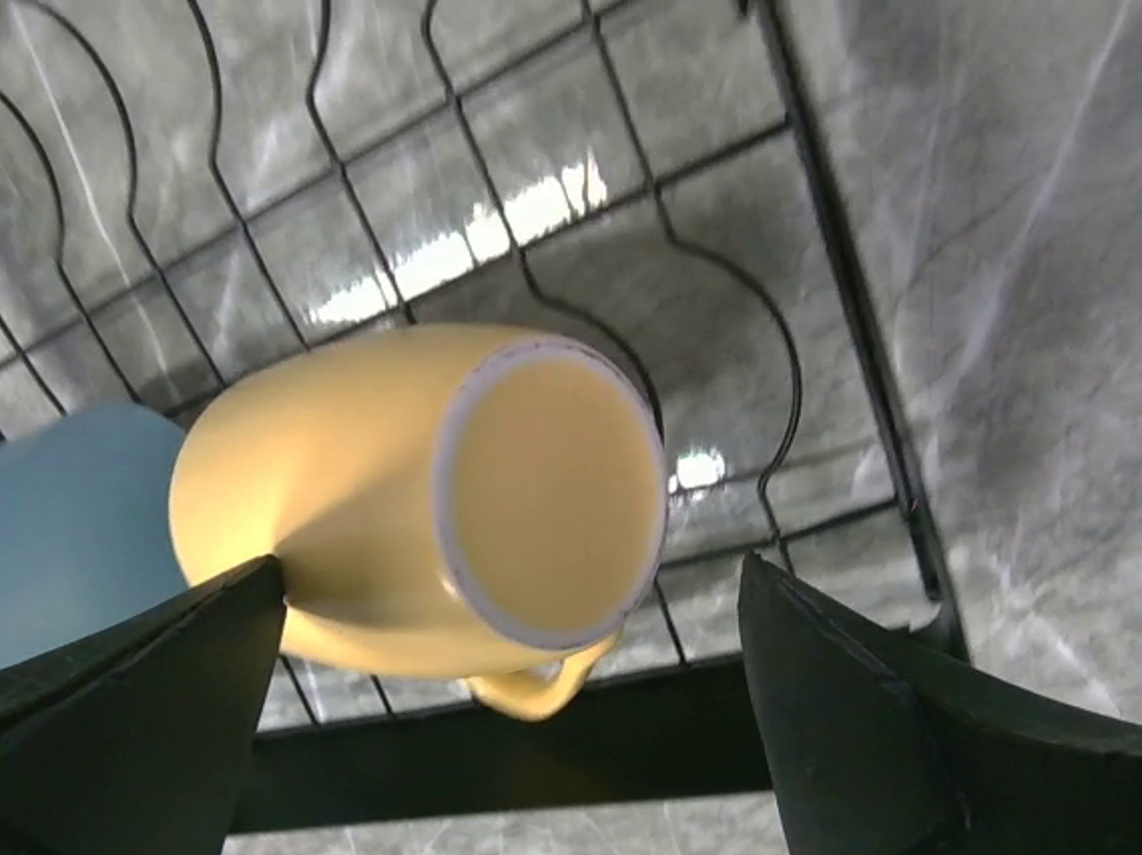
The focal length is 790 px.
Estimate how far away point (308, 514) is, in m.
0.143
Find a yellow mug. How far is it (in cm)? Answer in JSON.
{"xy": [450, 482], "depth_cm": 13.3}
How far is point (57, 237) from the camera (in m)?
0.263
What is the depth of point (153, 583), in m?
0.221
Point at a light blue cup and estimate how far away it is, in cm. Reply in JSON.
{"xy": [31, 546], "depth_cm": 19.9}
